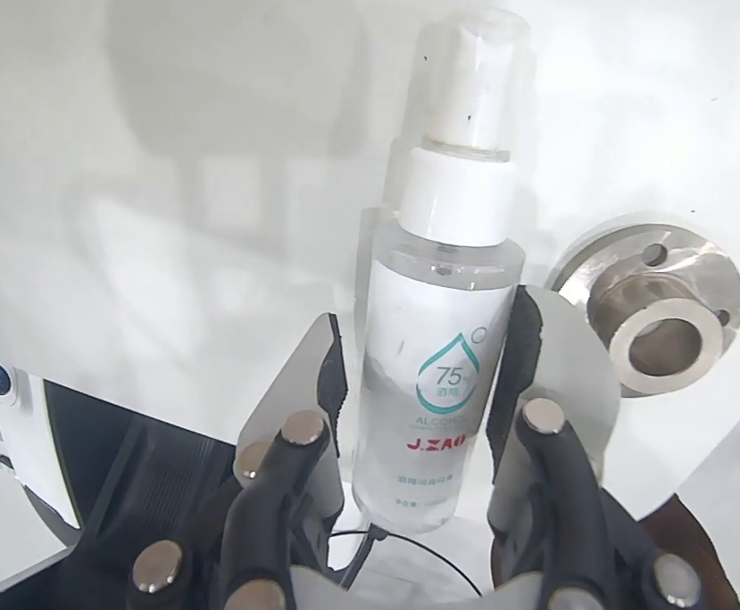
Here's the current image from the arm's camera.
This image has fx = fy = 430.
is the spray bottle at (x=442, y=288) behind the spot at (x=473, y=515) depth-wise no
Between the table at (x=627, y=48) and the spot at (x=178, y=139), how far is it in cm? 12.5 cm
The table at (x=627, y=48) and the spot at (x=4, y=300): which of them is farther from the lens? the spot at (x=4, y=300)
